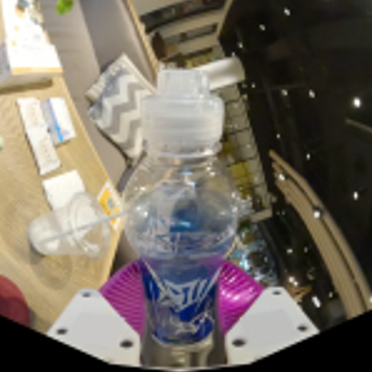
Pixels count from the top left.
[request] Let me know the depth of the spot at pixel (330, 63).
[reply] 7.3ft.
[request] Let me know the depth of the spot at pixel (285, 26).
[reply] 8.7ft.
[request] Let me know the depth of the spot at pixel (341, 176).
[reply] 10.1ft.
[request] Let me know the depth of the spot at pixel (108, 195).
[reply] 1.8ft.
